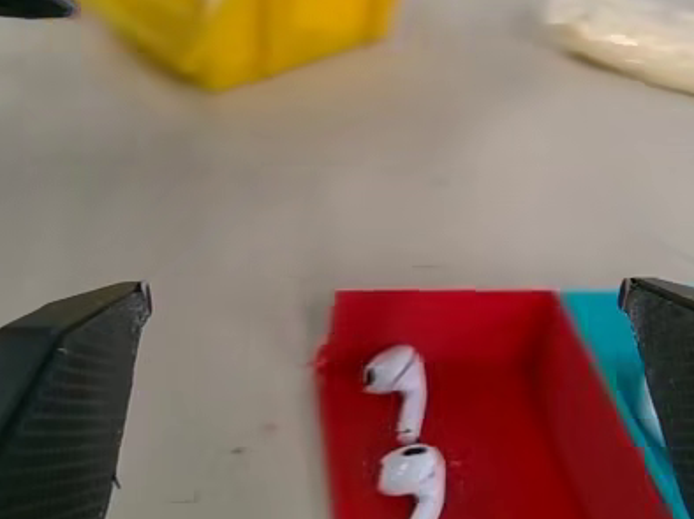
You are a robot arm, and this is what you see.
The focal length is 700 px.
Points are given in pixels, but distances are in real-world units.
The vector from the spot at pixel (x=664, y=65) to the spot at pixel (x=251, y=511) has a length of sixteen inches.
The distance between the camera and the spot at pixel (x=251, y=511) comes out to eight inches.
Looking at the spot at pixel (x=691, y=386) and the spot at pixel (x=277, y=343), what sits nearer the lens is the spot at pixel (x=691, y=386).
